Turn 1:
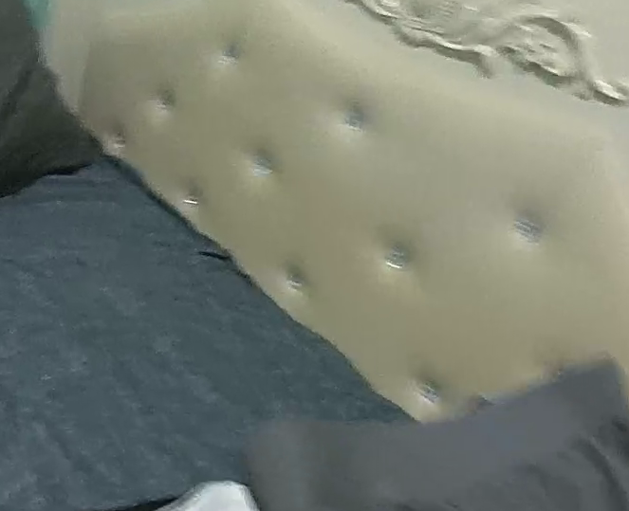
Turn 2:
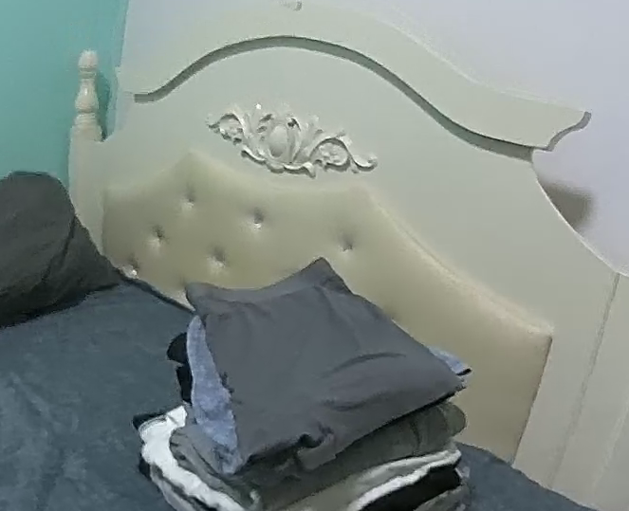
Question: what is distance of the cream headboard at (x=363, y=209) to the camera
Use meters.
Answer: approximately 0.904 meters

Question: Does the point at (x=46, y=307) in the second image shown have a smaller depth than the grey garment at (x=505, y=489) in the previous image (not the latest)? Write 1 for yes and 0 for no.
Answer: 0

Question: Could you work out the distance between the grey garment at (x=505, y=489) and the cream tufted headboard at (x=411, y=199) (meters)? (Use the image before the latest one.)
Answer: approximately 0.366 meters

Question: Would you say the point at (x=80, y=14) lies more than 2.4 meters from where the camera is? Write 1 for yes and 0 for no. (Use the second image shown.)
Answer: 0

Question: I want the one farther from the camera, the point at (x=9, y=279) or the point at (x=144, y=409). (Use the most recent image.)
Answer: the point at (x=9, y=279)

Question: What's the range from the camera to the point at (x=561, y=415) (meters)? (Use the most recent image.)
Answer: approximately 0.746 meters

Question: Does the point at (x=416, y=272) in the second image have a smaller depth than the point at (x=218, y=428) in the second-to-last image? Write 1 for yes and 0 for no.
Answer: 0

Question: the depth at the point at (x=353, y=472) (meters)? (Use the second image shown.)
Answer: approximately 0.505 meters

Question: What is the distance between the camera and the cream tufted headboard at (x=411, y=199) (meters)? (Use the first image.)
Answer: approximately 0.530 meters

